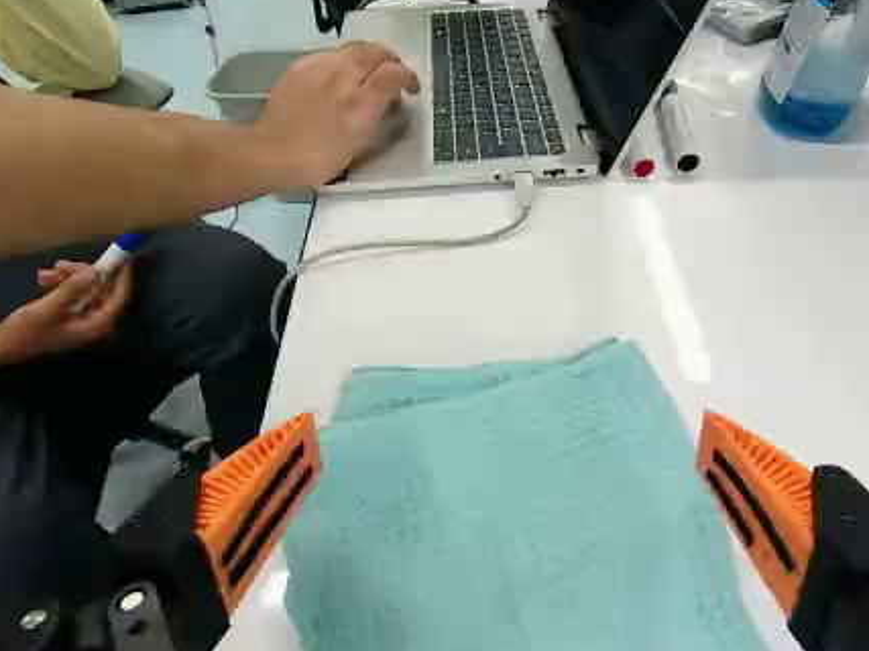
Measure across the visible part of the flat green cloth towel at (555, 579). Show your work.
Physical size ~ 18.3 cm
Opposite edges: (288, 610), (733, 559)
Size in pixels = sqrt((733 - 288)**2 + (610 - 559)**2) = 448 px
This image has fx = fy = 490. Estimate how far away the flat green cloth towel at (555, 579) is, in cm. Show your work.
Depth = focal length * physical size / size in pixels = 490 * 18.3 / 448 = 20.0 cm
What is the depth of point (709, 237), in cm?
33.8
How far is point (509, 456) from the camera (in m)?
0.230
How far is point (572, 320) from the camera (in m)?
0.294
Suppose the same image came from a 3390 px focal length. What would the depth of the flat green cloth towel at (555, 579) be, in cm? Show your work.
Depth = focal length * physical size / size in pixels = 3390 * 18.3 / 448 = 138.5 cm
